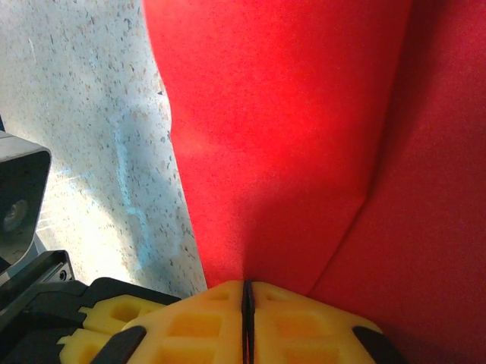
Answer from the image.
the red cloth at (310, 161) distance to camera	0.063 m.
